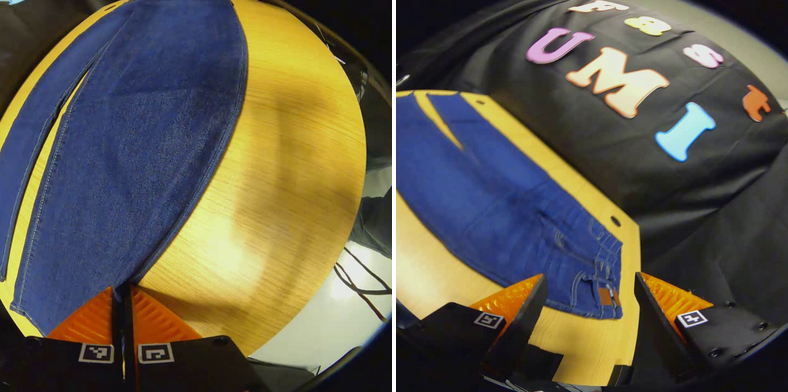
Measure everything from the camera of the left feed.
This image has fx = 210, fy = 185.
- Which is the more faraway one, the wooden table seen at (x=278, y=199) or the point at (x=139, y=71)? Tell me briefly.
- It's the point at (x=139, y=71).
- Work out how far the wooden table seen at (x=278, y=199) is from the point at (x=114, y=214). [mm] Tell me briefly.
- It comes to 110 millimeters.
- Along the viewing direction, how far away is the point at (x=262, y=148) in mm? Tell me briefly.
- About 114 millimeters.
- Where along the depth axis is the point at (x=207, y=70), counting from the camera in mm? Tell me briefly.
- I'd say 133 millimeters.
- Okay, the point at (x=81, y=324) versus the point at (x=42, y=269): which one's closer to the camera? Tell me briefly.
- It looks like the point at (x=81, y=324) is nearer.
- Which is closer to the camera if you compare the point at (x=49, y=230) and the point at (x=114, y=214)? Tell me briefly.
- The point at (x=114, y=214).
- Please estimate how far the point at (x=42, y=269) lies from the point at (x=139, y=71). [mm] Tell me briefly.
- I get 252 millimeters.
